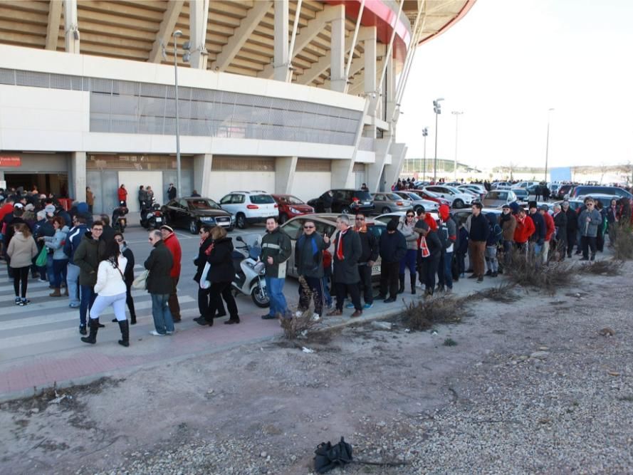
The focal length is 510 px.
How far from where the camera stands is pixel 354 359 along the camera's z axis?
6.65 meters

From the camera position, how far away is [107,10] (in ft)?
107

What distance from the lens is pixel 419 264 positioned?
10.2m

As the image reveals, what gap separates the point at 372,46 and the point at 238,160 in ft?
57.3

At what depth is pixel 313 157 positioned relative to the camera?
36.3 m

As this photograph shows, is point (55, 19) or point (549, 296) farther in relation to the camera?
point (55, 19)

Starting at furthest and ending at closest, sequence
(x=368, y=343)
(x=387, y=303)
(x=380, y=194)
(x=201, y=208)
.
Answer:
(x=380, y=194)
(x=201, y=208)
(x=387, y=303)
(x=368, y=343)

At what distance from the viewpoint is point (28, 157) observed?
25.6 m

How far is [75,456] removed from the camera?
4.33 metres

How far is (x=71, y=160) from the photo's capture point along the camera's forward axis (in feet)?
86.5

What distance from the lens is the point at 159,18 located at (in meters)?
35.3

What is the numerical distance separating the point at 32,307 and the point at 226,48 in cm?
3523

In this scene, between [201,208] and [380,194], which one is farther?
[380,194]

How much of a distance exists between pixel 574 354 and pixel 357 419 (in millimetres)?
3529

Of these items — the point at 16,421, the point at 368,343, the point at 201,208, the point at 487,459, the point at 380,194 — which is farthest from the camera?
the point at 380,194

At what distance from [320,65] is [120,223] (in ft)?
114

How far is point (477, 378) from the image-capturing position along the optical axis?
601 cm

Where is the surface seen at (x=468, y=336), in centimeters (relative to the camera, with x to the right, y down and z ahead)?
(233, 152, 771)

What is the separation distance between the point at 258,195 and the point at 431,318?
50.1 ft

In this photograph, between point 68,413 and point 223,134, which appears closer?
point 68,413

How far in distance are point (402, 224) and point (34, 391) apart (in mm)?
7087

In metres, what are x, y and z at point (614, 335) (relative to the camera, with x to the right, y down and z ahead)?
(4.43, 1.46, 7.46)

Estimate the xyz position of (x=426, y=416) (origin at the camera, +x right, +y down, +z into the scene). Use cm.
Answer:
(110, 179, 506)
